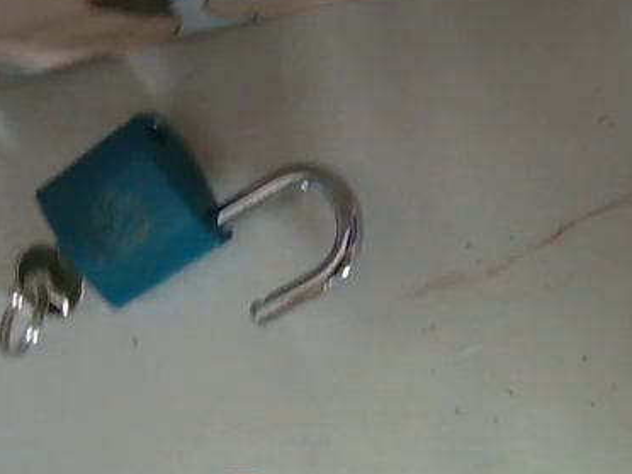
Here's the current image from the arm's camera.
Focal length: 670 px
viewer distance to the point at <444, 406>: 11 cm.
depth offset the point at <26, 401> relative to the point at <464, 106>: 3 cm.
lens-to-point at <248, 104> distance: 11 cm.
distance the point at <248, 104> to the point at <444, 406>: 6 cm.
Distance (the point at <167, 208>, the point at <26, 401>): 6 cm.
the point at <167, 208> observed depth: 11 cm.
